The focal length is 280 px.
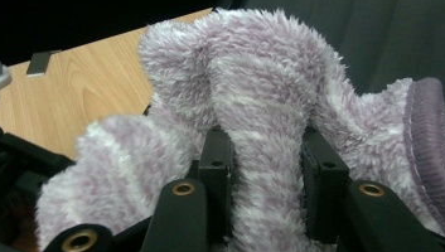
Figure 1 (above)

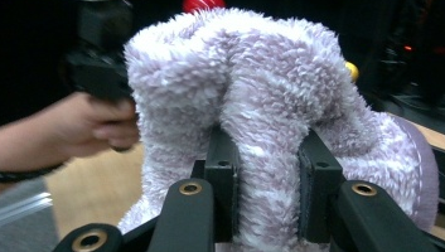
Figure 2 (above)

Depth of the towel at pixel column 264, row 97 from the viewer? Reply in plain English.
I'd say 8.8 cm.
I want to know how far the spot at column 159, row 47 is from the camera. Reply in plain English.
I'd estimate 8.8 cm.
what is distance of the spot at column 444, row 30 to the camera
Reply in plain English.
The spot at column 444, row 30 sits about 151.8 cm away.
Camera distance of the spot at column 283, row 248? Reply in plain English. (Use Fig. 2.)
Depth: 8.1 cm.
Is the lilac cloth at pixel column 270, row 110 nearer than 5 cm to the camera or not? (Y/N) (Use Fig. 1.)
N.
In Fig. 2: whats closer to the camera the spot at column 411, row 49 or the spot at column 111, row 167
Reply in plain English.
That's the spot at column 111, row 167.
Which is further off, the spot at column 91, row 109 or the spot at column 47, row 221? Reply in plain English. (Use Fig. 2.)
The spot at column 47, row 221, by depth.
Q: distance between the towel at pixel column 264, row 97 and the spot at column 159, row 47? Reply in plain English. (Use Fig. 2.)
Somewhere around 3.7 cm.
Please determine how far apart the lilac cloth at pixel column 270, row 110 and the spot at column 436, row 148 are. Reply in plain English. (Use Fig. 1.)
It comes to 6.8 cm.
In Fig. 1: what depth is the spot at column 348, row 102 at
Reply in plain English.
11.9 cm.
